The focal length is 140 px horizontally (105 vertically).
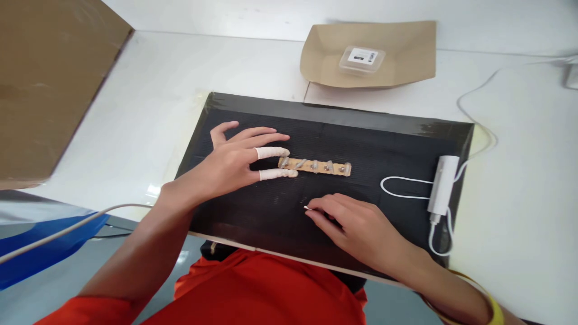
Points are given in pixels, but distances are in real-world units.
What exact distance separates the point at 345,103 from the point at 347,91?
2.9 centimetres

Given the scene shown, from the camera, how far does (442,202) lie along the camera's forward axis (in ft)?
0.633

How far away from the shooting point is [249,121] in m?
0.251

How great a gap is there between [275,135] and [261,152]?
0.154ft

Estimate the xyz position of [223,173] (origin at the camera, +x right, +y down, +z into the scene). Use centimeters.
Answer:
(-7.1, 1.7, 15.4)

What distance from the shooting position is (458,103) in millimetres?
219

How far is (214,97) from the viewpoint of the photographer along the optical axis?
0.264 m

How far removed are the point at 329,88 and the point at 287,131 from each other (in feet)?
0.402

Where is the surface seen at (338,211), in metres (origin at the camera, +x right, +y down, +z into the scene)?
(0.057, 0.074, 0.159)

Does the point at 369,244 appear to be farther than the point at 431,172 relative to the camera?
No

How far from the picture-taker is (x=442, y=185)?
19.6cm

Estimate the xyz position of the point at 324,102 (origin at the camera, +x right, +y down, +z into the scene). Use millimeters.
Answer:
(64, -137, 243)

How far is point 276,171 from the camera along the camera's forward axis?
0.640ft

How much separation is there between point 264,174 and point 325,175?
0.324 feet

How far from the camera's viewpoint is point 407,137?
0.223 meters

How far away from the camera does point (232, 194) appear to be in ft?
0.779

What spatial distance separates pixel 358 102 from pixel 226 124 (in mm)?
219

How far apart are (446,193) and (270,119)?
30.0 cm

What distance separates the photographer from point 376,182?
0.218 meters
